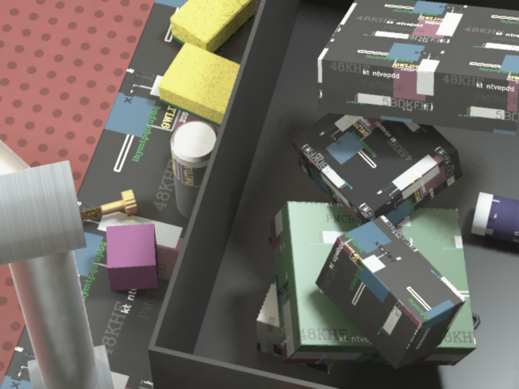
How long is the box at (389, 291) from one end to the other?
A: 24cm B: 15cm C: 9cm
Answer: B
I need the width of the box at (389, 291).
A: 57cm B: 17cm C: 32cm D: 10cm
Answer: D
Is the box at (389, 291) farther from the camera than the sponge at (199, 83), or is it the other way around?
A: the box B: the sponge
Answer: B
